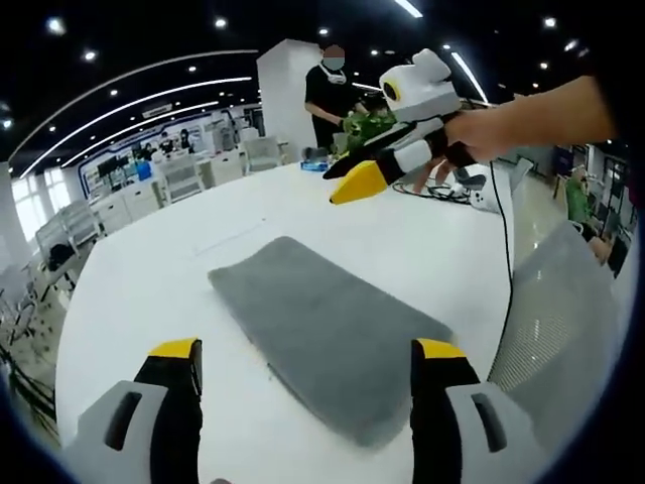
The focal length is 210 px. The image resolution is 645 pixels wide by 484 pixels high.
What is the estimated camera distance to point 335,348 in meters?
0.236

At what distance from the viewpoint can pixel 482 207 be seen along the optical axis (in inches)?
21.41

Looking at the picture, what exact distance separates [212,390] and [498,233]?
2.288 feet

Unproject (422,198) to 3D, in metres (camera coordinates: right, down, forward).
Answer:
(0.351, -0.154, 0.636)

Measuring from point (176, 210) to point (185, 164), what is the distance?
1963mm

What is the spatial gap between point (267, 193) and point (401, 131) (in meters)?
0.633

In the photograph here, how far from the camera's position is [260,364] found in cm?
22.5

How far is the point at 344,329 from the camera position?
0.845 feet

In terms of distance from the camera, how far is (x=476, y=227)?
460mm

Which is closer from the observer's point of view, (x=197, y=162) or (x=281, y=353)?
(x=281, y=353)

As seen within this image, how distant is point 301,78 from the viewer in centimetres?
248.1

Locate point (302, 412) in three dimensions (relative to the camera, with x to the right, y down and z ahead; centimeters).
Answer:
(-1.4, 17.4, 17.1)

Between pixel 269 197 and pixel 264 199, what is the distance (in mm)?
21

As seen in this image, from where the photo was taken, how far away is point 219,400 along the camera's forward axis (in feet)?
0.582

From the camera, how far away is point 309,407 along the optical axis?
0.175m

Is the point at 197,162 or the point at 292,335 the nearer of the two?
the point at 292,335

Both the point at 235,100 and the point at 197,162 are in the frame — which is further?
the point at 235,100
